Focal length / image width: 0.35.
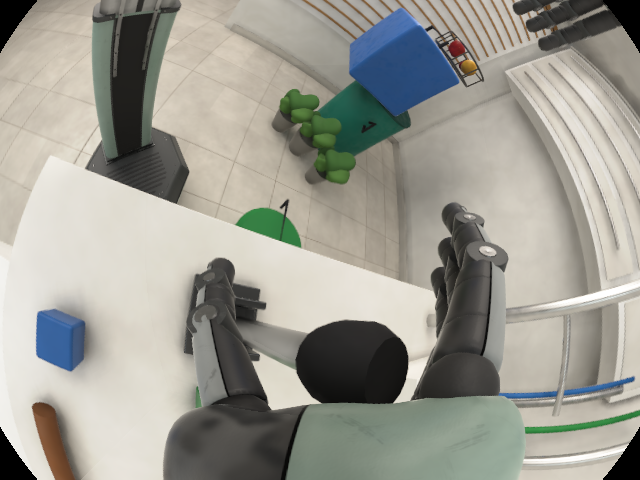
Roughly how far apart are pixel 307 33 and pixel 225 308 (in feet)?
8.265

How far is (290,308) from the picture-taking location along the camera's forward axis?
0.328 meters

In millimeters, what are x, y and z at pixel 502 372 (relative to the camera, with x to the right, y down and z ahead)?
(1474, 1071, 1145)

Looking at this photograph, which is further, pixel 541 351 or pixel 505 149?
pixel 505 149

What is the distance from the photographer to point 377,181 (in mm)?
2360

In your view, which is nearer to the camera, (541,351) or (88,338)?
(88,338)

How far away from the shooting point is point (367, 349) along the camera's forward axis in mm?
73

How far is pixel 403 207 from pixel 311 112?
1597 millimetres

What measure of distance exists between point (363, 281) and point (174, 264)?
0.348 metres

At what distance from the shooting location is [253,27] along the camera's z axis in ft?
4.731

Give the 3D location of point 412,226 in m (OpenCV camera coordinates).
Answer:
(1.037, -0.151, 2.357)

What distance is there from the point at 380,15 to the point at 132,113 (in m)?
2.109

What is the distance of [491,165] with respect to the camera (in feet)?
5.647

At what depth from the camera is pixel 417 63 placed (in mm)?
915

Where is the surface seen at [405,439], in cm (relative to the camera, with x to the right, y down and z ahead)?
(1.2, 2.9, 2.1)

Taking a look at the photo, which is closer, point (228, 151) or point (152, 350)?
point (152, 350)

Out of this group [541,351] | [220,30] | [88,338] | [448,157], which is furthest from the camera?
[448,157]

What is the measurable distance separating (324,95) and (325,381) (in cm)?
262.2

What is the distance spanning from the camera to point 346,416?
2.9 cm

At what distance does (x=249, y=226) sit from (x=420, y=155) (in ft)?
7.988

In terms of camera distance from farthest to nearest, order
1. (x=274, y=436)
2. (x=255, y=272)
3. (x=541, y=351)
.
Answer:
(x=541, y=351)
(x=255, y=272)
(x=274, y=436)

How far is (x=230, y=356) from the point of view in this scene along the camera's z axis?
2.66 inches

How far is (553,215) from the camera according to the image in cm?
113.7
